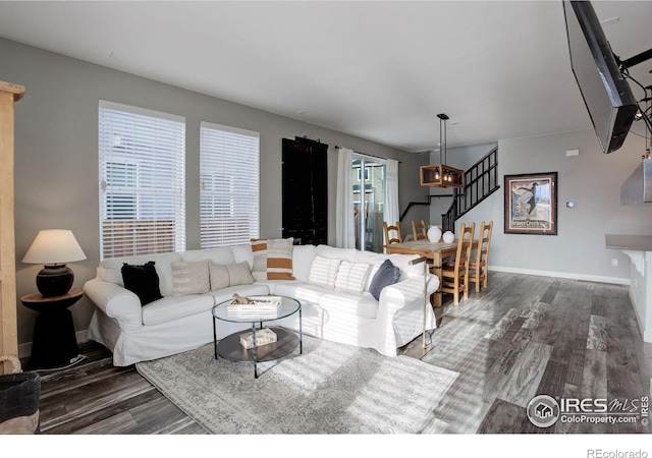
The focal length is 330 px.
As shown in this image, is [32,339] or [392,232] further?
[392,232]

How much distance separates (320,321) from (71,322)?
2250 mm

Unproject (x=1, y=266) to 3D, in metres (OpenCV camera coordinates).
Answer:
(-1.56, 0.18, 1.58)

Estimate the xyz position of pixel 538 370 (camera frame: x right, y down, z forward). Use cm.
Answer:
(171, 114, 264)

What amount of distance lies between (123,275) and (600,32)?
11.9 ft

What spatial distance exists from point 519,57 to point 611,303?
12.2 feet

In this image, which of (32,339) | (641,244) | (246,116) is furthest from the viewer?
(246,116)

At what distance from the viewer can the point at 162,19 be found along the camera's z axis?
2578 millimetres

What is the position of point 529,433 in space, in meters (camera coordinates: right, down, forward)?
(1.17, 1.18, 1.89)

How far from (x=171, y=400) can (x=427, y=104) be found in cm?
450

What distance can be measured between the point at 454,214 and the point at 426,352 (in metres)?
5.60

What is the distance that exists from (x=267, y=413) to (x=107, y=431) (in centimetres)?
93

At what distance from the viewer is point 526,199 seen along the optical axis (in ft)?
22.3

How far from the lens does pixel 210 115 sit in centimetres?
430

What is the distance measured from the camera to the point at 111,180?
349cm

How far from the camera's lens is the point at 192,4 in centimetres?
239

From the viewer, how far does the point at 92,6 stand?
2.42 meters

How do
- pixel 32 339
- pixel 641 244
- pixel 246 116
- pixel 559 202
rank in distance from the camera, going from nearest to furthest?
pixel 32 339 < pixel 641 244 < pixel 246 116 < pixel 559 202

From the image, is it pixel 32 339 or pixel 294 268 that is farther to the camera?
pixel 294 268

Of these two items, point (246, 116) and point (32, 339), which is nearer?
point (32, 339)

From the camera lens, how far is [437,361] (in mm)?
2816

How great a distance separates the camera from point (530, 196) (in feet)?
22.1

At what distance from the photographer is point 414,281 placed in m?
3.25
